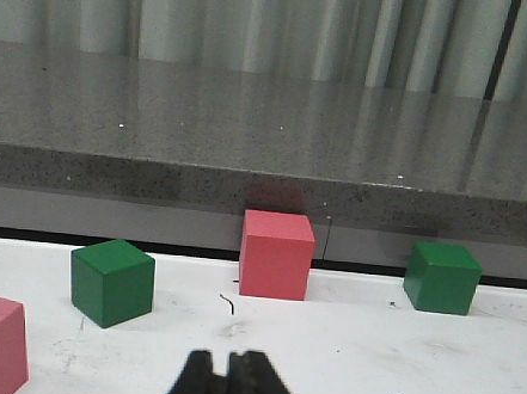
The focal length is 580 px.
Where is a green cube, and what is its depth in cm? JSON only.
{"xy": [442, 278], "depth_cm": 52.4}
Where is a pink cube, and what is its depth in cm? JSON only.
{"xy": [277, 253], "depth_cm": 50.8}
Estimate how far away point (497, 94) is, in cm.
115.8
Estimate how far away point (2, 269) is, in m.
0.523
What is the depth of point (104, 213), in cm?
57.5
